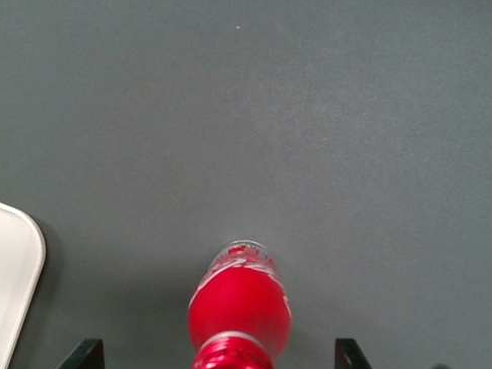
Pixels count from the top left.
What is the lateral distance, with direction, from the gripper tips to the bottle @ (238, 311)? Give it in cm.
Right 0.9 centimetres
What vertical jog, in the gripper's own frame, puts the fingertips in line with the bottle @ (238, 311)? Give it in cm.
Up 1.5 centimetres
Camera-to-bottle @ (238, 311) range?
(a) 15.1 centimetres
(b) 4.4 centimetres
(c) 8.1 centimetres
a
